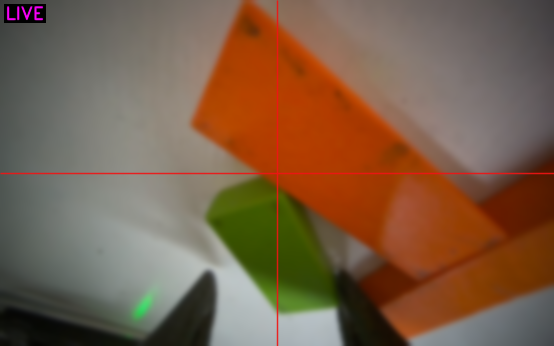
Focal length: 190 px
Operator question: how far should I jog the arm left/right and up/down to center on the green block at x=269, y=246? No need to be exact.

Move 0cm to the left and 4cm up.

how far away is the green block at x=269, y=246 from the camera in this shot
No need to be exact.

The green block at x=269, y=246 sits about 7cm away.

